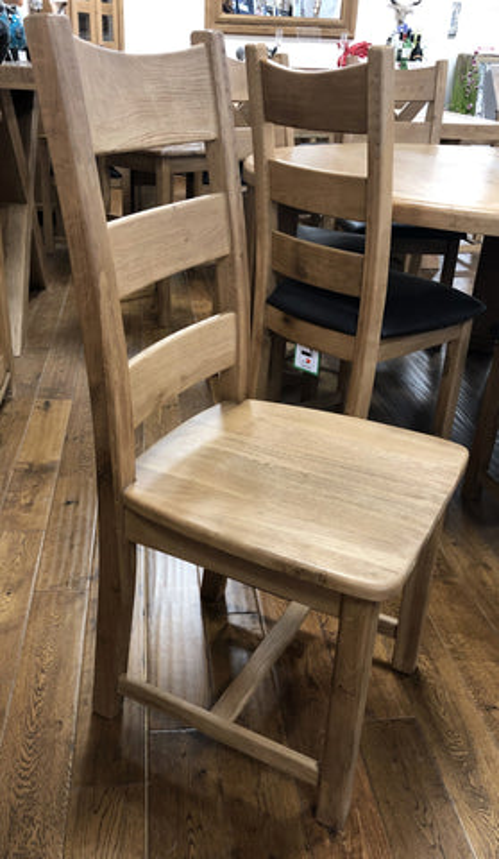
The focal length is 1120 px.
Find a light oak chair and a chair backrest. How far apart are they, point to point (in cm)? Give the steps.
Light oak chair: at (235, 446), depth ≈ 170.7 cm
Chair backrest: at (149, 237), depth ≈ 156.4 cm
Offset in the image plane ≈ 31.8 cm
Depth offset = 170.7 − 156.4 = 14.3 cm
Total distance = √(offset in the image plane² + depth offset²) = √(31.8² + 14.3²) = 34.9 cm
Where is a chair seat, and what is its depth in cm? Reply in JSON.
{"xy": [279, 501], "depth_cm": 156.2}
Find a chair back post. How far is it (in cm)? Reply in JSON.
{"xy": [83, 240], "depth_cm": 144.5}
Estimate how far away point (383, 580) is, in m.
1.415
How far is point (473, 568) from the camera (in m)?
2.267
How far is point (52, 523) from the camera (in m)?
2.329
